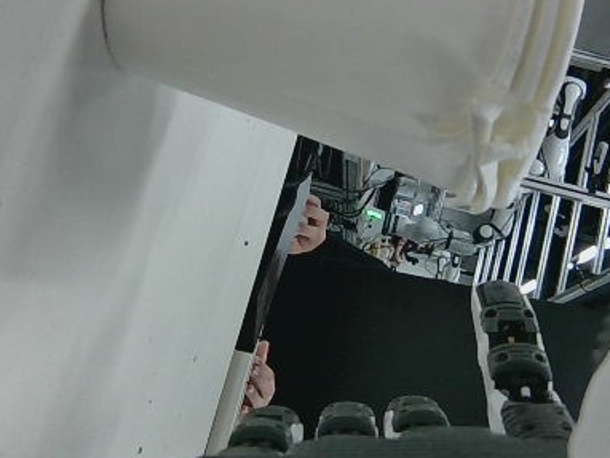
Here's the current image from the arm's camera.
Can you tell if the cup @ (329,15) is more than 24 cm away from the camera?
nope
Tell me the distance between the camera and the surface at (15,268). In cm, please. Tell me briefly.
It's roughly 19 cm from the lens.
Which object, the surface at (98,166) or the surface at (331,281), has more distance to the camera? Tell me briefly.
The surface at (331,281) sits farther back.
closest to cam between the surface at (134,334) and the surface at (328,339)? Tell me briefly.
The surface at (134,334) is the nearer one.
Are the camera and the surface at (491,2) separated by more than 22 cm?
nope
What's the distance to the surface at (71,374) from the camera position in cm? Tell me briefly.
I'd say 25 cm.
